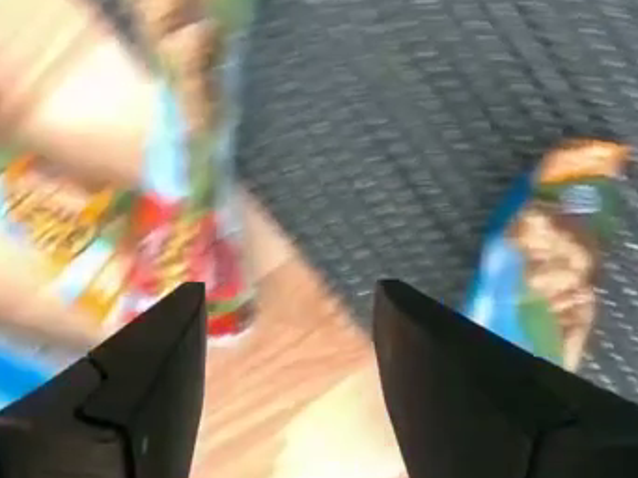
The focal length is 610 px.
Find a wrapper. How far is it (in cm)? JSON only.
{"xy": [530, 301], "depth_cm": 16.8}
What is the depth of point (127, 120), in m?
0.195
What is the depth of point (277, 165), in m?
0.193
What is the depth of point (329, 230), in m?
0.199
